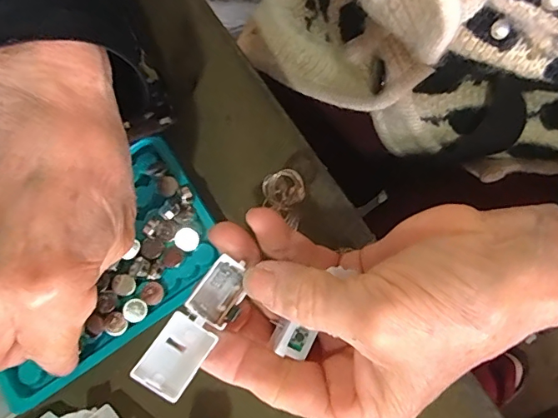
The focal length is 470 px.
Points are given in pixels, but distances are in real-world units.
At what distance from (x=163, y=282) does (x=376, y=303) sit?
13.2 centimetres

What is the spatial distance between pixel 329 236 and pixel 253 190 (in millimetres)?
50

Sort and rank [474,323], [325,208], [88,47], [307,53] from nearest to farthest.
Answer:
[474,323] < [88,47] < [325,208] < [307,53]

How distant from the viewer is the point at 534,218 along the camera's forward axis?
17.8 centimetres

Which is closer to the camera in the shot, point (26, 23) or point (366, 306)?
point (366, 306)

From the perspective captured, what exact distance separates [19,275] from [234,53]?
180mm

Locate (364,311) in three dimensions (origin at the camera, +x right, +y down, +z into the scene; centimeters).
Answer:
(2.9, 3.4, 15.4)

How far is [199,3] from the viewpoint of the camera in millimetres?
307

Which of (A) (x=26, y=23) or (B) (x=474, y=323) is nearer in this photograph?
(B) (x=474, y=323)

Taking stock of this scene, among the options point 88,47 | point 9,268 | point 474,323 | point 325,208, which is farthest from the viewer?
point 325,208

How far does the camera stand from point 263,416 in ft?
0.775

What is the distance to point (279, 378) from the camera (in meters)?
0.183

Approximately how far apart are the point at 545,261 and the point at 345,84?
209 millimetres

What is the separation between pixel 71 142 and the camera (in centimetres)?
18.7

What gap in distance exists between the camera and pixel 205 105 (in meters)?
0.288

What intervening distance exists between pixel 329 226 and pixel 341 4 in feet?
0.511

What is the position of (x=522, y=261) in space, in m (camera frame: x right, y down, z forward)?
(0.087, 0.019, 0.159)

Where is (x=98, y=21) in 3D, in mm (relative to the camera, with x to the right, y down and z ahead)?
(-72, -76, 203)

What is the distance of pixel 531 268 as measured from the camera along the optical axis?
0.158 meters

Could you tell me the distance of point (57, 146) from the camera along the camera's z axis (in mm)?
185

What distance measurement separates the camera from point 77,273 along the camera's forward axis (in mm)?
182

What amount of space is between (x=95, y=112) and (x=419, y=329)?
5.80 inches

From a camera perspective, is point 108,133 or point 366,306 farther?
point 108,133
